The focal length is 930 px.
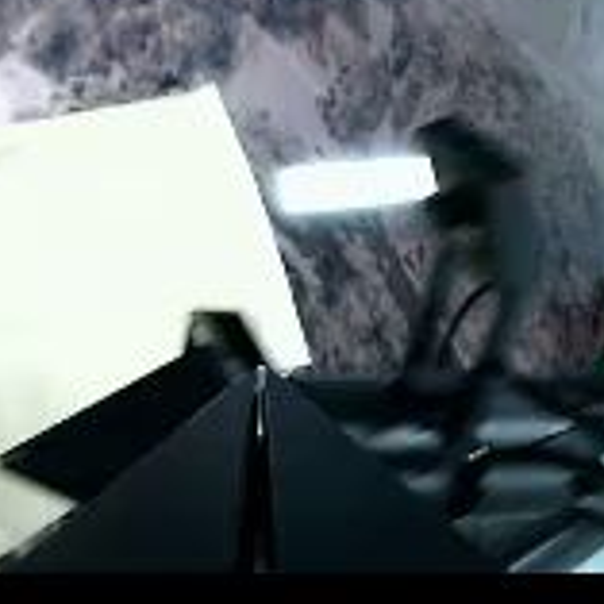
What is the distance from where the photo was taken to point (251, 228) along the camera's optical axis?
0.646m

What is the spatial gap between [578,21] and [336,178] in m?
0.467

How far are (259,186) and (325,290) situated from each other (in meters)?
0.096

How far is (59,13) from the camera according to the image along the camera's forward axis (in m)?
0.558

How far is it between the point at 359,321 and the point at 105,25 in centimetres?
29.9

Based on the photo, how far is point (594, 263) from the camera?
0.993 metres

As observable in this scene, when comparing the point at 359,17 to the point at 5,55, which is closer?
the point at 5,55

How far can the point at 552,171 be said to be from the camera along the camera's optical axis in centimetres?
96.2

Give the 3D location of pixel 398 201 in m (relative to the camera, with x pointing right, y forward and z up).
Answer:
(0.081, 0.782, 0.085)

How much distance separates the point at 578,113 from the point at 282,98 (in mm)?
449

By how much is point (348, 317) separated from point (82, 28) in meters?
0.296

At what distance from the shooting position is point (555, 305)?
93.1 cm

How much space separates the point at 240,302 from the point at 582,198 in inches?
20.13

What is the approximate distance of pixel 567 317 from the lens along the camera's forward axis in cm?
94.3

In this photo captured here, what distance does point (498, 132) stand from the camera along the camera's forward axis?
35.16 inches

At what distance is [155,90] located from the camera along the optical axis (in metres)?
0.606

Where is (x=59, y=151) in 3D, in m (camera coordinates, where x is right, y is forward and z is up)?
(-0.145, 0.543, 0.090)

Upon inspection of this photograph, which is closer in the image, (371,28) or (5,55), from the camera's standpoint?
(5,55)

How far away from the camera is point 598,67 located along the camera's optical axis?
1.052 m

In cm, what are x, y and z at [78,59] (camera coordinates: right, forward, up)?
(-13.9, 56.5, 15.1)

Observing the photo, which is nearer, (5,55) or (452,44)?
(5,55)
